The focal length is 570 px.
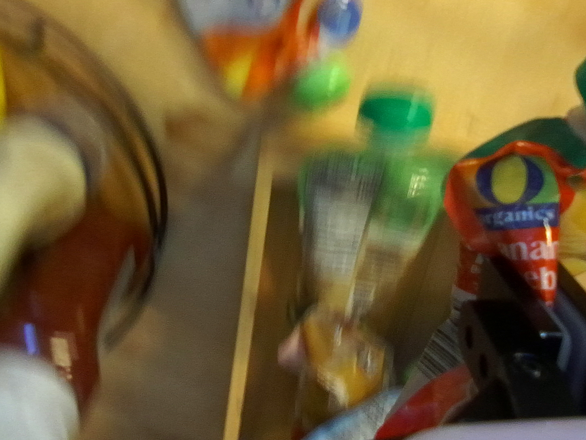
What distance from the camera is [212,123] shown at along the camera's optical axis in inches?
12.82

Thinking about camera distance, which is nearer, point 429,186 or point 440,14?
point 429,186

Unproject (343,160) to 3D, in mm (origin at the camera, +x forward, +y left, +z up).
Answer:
(256, -23, 26)

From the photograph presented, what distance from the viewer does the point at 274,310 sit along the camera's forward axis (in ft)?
1.25

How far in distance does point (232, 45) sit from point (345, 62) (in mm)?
60

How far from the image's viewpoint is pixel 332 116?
324mm

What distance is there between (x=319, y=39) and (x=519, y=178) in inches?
7.07

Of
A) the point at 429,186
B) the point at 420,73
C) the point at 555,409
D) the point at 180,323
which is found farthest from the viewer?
the point at 180,323

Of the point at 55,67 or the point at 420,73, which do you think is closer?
the point at 55,67

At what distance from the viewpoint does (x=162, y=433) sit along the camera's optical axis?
17.52 inches

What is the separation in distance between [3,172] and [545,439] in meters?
0.19

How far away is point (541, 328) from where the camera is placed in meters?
0.12

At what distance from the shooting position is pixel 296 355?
12.56 inches

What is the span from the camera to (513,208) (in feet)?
0.46

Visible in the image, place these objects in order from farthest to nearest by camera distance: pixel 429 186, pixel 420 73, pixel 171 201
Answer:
pixel 171 201
pixel 420 73
pixel 429 186

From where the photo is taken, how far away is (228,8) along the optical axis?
0.29 meters

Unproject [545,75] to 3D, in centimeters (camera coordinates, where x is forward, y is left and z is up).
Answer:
(31.6, -13.8, 7.9)

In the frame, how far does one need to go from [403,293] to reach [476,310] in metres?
0.24

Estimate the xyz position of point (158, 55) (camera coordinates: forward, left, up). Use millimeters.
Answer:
(307, 71, 86)

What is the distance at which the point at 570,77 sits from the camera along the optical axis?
12.46 inches

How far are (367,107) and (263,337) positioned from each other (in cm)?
20.4

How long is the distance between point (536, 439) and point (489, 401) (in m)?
0.04

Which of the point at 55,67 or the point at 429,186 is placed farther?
the point at 55,67
